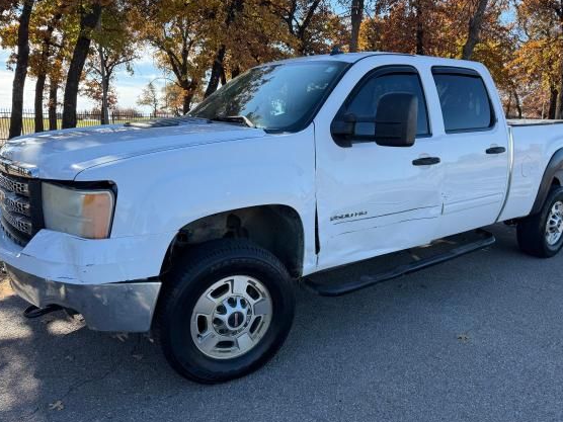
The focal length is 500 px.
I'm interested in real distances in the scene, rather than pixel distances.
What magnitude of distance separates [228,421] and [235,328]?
56 centimetres

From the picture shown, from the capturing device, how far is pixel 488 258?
5880mm

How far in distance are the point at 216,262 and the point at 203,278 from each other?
120 mm

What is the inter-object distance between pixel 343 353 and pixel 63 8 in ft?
44.0

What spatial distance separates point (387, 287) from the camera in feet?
16.1

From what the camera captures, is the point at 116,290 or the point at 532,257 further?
the point at 532,257

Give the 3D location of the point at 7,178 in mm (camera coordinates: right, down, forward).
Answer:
(-1743, -206, 3270)

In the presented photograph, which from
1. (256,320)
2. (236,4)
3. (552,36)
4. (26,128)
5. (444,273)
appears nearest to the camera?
(256,320)

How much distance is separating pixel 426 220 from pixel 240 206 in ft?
6.11

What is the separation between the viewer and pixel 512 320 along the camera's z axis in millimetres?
4144

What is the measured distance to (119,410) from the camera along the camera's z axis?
9.58 feet

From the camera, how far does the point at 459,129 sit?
4488 mm

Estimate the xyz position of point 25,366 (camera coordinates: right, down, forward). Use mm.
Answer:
(-1690, 1032, 3380)

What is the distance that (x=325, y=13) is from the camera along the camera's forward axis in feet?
71.3

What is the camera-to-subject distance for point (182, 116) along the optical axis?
440cm

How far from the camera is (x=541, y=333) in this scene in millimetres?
3900

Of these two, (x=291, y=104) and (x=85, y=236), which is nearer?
(x=85, y=236)

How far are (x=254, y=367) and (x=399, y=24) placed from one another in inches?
715

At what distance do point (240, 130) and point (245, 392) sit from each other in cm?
166

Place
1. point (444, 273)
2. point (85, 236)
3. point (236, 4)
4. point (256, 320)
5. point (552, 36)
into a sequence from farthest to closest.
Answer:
point (552, 36), point (236, 4), point (444, 273), point (256, 320), point (85, 236)

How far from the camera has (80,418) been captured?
284cm

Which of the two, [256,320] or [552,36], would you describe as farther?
[552,36]

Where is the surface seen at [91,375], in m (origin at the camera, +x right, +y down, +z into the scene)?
(-1.22, 1.06, 3.27)
